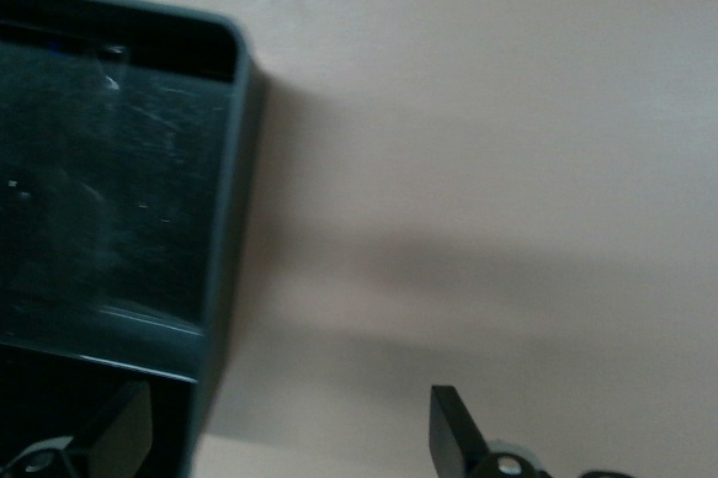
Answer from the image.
[request] to point at the box near (95,117) how must the gripper move in left right and up down
[reply] 133 millimetres to the left, 110 millimetres up
[request] Need depth of the box near (95,117) from the camera.
[reply] about 297 millimetres
